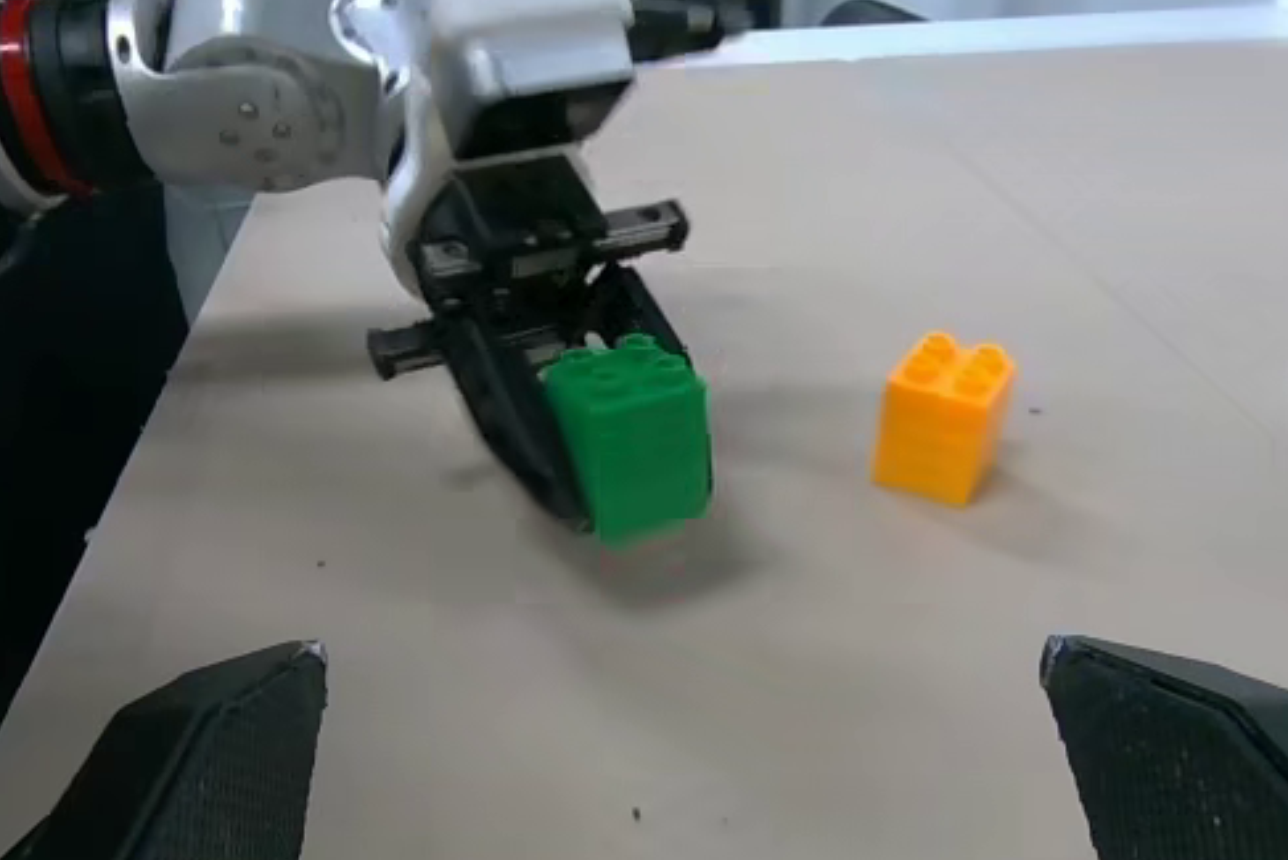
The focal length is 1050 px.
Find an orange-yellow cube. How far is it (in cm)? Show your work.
Pixel: (945, 400)
Opposite edges: (920, 493), (959, 347)
Size in pixels = √((959 − 920)² + (493 − 347)²) = 151 px
Real size ≈ 4.6 cm
Depth = focal length × real size ÷ size in pixels = 1050 × 4.6 ÷ 151 = 32.0 cm
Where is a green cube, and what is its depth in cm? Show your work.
Pixel: (628, 403)
Opposite edges: (611, 351), (671, 523)
Size in pixels = √((671 − 611)² + (523 − 351)²) = 182 px
Real size ≈ 5.0 cm
Depth = focal length × real size ÷ size in pixels = 1050 × 5.0 ÷ 182 = 28.8 cm
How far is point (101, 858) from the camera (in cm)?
6.3
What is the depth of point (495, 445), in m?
0.285
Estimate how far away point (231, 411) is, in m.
0.373
